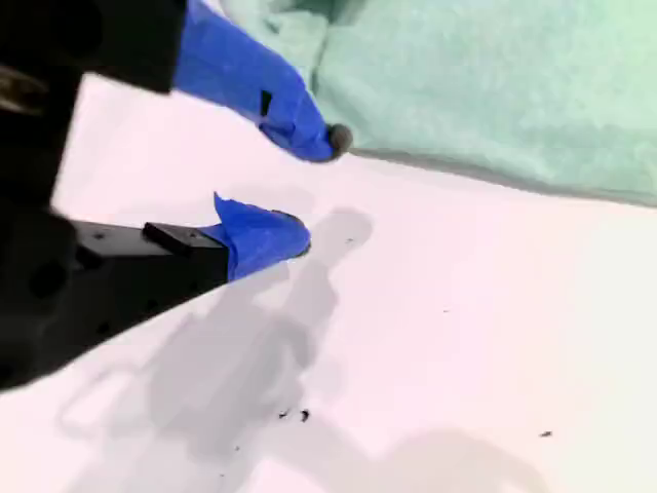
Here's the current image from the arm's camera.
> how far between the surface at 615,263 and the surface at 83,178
Roughly 275 mm.
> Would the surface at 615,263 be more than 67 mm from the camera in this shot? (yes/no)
yes
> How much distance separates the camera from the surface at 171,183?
Roughly 221 mm from the viewpoint.
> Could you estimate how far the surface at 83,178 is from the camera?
236 mm from the camera.
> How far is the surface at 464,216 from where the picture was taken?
Roughly 178 mm from the viewpoint.
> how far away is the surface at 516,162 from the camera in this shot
It's 179 mm away.
